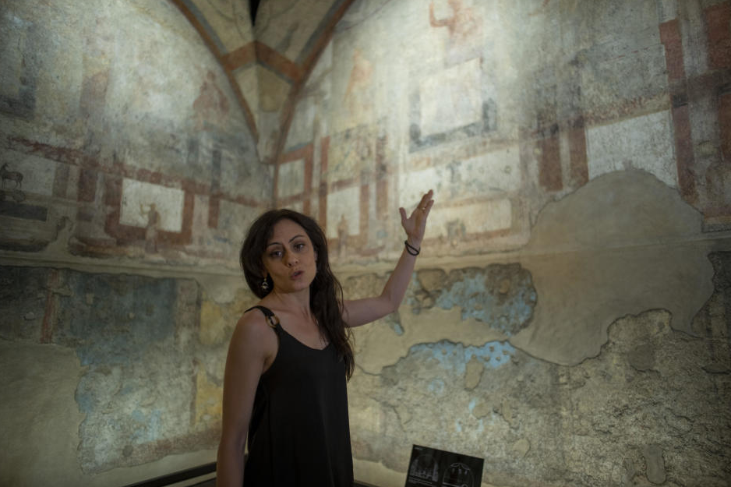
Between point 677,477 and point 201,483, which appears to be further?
point 201,483

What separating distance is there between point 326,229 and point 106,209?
6.14ft

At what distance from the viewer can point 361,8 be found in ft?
14.7

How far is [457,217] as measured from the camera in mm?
3528

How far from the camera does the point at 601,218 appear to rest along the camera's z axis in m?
2.90

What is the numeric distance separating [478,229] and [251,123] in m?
2.84

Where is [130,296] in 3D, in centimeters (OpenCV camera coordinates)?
(-191, 43, 366)

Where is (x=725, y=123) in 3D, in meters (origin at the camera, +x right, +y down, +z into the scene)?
(2.04, -0.68, 2.57)

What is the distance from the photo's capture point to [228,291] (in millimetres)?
4391

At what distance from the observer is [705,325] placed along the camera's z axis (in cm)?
248

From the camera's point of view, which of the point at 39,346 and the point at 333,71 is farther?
the point at 333,71

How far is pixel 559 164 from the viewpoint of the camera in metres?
3.11

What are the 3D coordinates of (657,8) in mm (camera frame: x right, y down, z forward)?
(1857, -1492, 2886)

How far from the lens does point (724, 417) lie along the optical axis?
93.3 inches

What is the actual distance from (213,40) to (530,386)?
14.1 feet

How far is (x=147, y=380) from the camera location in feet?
12.1

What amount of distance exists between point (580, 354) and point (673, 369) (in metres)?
0.49

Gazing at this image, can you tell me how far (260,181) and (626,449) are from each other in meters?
3.95

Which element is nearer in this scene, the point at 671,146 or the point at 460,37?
the point at 671,146

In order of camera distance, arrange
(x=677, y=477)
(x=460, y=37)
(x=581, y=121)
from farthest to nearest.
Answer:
(x=460, y=37) > (x=581, y=121) > (x=677, y=477)

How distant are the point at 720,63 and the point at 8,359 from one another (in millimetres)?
4821

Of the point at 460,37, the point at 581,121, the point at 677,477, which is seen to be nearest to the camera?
the point at 677,477

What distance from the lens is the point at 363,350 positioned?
3904 mm
